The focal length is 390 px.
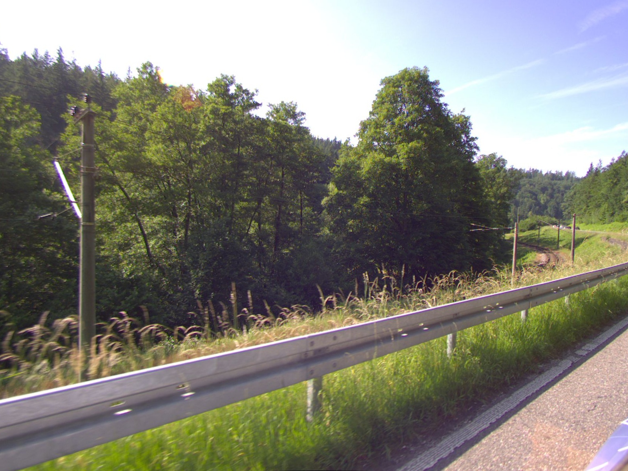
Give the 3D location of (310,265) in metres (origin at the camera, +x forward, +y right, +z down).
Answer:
(33.76, -0.29, 2.47)

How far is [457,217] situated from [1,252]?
144 feet

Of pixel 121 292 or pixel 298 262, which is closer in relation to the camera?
pixel 121 292

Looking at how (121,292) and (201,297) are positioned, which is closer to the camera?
(121,292)

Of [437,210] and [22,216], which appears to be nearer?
[22,216]

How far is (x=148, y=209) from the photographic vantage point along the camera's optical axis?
29808mm

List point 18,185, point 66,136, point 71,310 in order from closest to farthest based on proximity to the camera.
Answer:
point 71,310
point 18,185
point 66,136

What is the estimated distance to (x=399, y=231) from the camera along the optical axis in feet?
147

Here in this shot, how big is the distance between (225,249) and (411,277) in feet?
90.6

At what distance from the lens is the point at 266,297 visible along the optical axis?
29.8 metres

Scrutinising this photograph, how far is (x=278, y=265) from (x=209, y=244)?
357 inches

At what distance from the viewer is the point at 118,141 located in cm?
3097

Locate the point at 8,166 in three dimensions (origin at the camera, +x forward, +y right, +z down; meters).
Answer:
(23.74, -18.27, -4.00)

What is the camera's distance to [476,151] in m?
61.2

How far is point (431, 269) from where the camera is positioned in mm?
43573

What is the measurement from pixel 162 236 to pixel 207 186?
1204 cm

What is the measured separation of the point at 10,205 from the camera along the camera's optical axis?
21936 millimetres

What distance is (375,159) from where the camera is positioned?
124 ft

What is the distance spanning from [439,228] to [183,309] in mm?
28818

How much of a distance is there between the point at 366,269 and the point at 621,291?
32408 millimetres

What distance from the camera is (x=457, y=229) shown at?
148ft

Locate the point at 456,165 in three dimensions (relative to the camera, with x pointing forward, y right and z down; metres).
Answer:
(38.08, 14.13, -6.61)

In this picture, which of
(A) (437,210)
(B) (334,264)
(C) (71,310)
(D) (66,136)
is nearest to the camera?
(C) (71,310)
